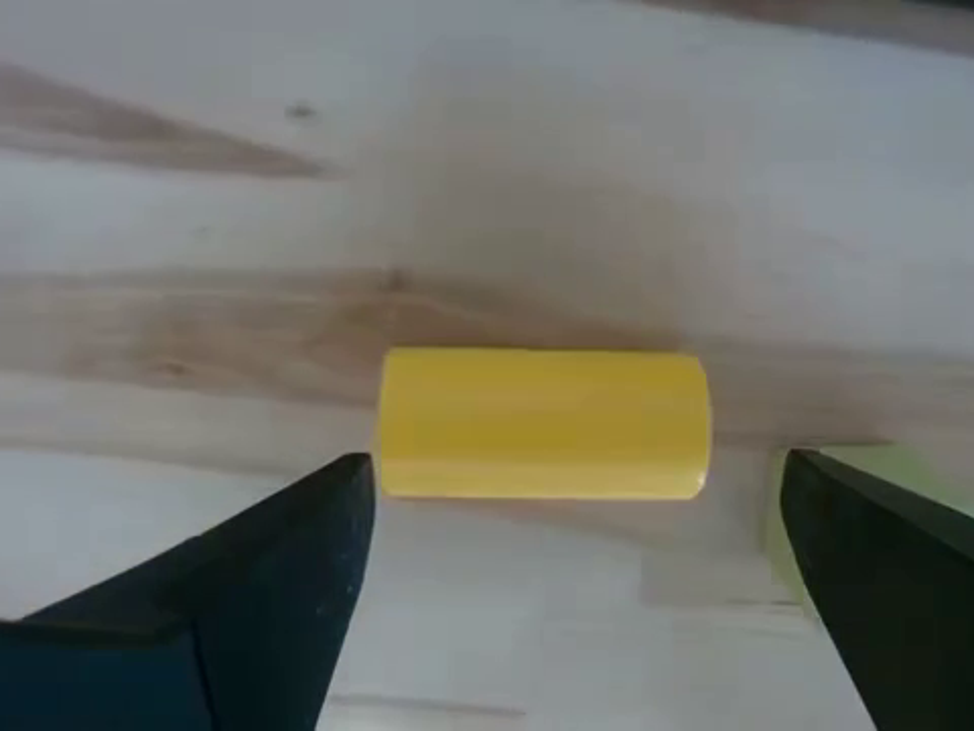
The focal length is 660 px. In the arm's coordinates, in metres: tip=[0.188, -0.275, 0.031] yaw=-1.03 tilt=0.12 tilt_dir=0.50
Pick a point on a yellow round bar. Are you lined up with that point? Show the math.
Yellow round bar: pixel (542, 425)
Where the gripper would land: (576, 463)
Error right in the image ~ -0.006 m
Error up in the image ~ 0.007 m
Image right, in the arm's axes = (cos(yaw), sin(yaw)) = (cos(-1.03), sin(-1.03)) = (0.515, -0.857)
Image up, in the arm's axes = (-sin(yaw), cos(yaw)) = (0.857, 0.515)
Move = error right * image right + error up * image up = -0.006 * (0.515, -0.857) + 0.007 * (0.857, 0.515) = (0.003, 0.009) m
New position = tip + move = (0.188, -0.275) + (0.003, 0.009) = (0.191, -0.266) m
Distance to move = sqrt(0.003**2 + 0.009**2) = 0.009 m
Lined up (within 0.02 m)? 0.009 < 0.02, so yes
